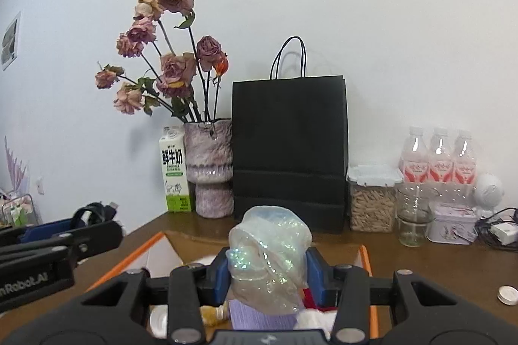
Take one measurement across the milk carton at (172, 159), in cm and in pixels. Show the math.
Real size ≈ 23.4 cm
Edge pixels: (169, 126), (179, 211)
Size in pixels = √((179 − 169)² + (211 − 126)²) = 86 px
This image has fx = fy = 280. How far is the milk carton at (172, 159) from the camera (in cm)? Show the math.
Distance = focal length × real size ÷ size in pixels = 280 × 23.4 ÷ 86 = 76.2 cm
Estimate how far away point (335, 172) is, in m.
0.56
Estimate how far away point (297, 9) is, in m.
0.58
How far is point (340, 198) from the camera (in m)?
0.56
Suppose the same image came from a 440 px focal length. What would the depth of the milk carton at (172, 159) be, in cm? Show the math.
Distance = focal length × real size ÷ size in pixels = 440 × 23.4 ÷ 86 = 119.7 cm
